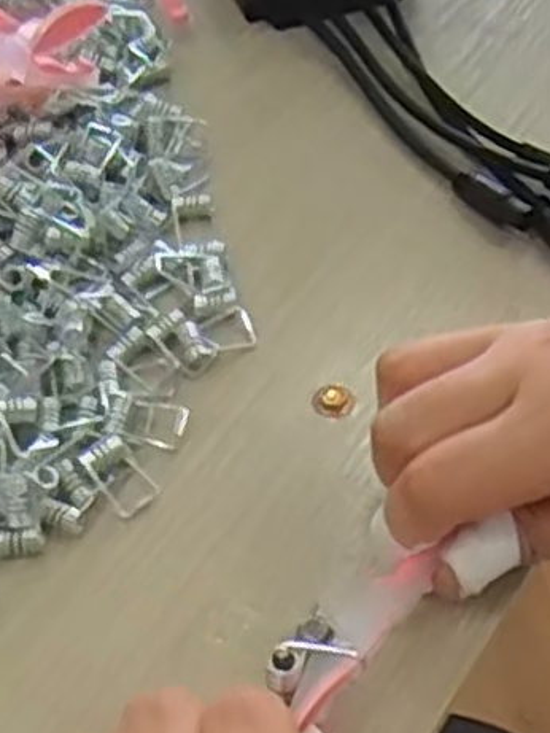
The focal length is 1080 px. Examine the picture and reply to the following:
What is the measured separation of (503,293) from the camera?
13.69 inches

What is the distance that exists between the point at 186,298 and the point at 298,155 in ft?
0.25

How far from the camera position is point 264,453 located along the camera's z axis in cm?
31.8

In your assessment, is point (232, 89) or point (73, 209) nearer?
point (73, 209)

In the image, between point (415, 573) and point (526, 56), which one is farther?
point (526, 56)

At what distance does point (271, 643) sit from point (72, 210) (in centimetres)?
15.9

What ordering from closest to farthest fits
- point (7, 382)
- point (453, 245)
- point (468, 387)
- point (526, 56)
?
point (468, 387), point (7, 382), point (453, 245), point (526, 56)

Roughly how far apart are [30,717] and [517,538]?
5.11 inches

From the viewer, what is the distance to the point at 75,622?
0.28 meters

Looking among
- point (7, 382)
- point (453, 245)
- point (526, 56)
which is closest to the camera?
point (7, 382)

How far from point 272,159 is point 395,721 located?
20.6 cm

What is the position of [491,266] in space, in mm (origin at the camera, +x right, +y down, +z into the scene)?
(72, -33, 353)

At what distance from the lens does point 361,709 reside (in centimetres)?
26.8

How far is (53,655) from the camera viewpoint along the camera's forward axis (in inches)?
11.00

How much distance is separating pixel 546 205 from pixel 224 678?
187mm

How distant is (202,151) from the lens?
387 mm

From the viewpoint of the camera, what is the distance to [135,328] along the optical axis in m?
0.34

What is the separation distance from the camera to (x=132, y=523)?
0.30m

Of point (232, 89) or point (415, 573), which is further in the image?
point (232, 89)

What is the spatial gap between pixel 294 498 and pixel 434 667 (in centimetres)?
6.4

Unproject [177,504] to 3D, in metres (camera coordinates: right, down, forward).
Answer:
(-0.028, 0.039, 0.306)

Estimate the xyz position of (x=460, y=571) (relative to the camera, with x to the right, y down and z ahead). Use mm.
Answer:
(46, 51, 262)

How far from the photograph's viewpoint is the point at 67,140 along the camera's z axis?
0.38 metres
